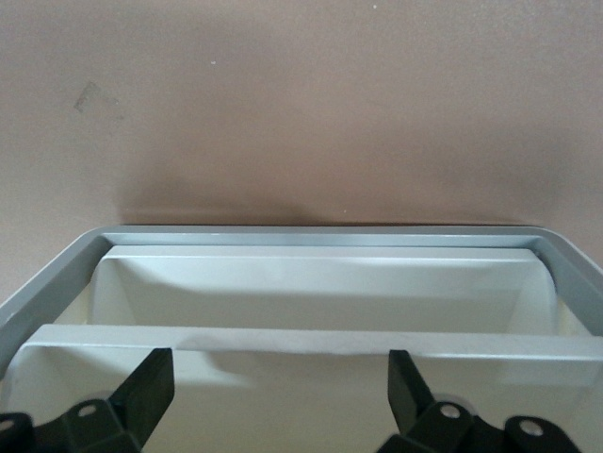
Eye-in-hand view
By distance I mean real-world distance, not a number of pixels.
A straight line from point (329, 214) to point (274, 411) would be 112 millimetres long.
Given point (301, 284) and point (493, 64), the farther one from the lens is point (301, 284).
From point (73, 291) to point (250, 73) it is 147 millimetres.
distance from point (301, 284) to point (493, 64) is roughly 152 millimetres
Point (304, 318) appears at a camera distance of 235 millimetres.
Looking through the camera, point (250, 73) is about 183 millimetres away.
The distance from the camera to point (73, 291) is 193 millimetres.
